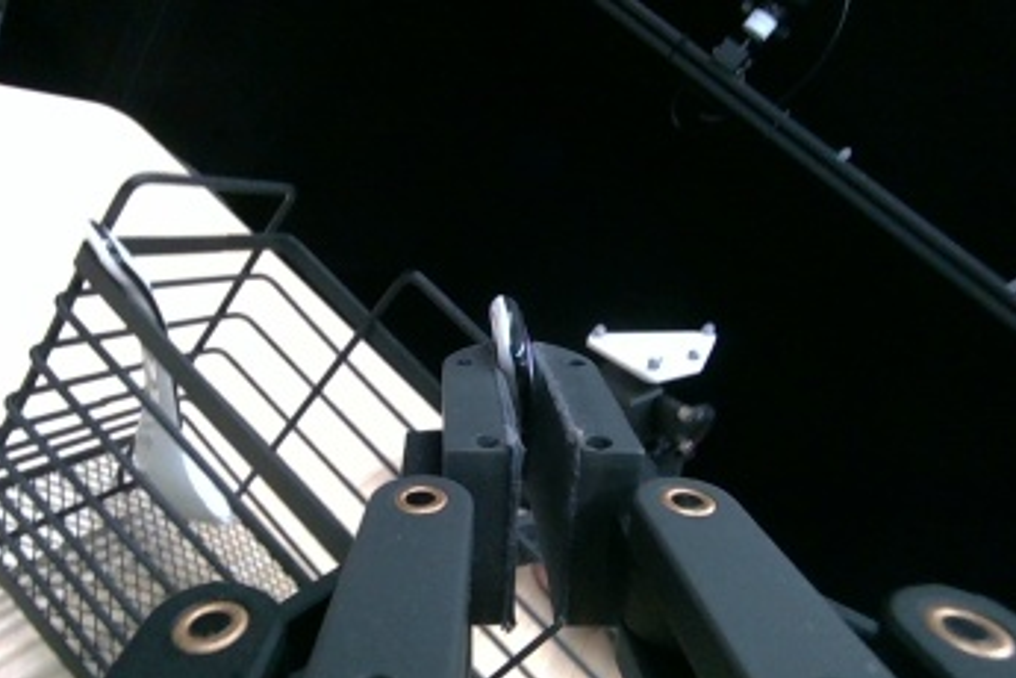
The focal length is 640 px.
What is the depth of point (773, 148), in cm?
99.5
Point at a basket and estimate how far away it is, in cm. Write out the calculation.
Location: (36, 496)
Endpoints: (41, 638), (314, 257)
Size in pixels = √((314 − 41)² + (638 − 257)²) = 469 px
True size ≈ 13.3 cm
Depth = focal length × true size ÷ size in pixels = 640 × 13.3 ÷ 469 = 18.1 cm
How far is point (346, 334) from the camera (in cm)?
46.1
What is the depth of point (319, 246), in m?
1.380
